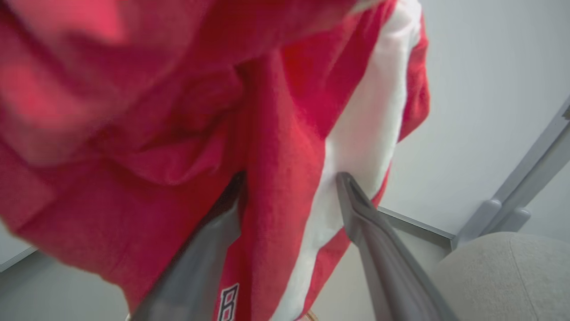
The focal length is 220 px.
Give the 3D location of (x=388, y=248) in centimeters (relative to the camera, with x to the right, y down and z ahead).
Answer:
(3.3, 2.8, 6.8)

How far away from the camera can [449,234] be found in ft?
2.064

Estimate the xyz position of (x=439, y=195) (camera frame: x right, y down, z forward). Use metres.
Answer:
(0.425, 0.099, 0.592)

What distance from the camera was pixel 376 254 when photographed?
2.69 inches

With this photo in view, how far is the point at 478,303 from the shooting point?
27.4cm

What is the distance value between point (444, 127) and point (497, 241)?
283mm

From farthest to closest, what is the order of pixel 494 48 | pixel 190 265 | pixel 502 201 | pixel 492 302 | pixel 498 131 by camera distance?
pixel 502 201
pixel 498 131
pixel 494 48
pixel 492 302
pixel 190 265

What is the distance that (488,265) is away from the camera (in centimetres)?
30.0

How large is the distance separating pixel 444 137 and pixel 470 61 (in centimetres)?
17.3

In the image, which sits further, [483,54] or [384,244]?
[483,54]

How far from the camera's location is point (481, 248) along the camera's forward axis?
333 millimetres

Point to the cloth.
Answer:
(178,134)

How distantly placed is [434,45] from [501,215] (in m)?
0.457

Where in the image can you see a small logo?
[227,303]

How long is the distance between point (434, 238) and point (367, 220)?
0.802 metres

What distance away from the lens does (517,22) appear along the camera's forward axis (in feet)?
1.236

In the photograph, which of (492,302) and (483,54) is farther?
(483,54)

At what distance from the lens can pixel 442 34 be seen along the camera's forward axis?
0.437 metres

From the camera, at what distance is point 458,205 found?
578 mm
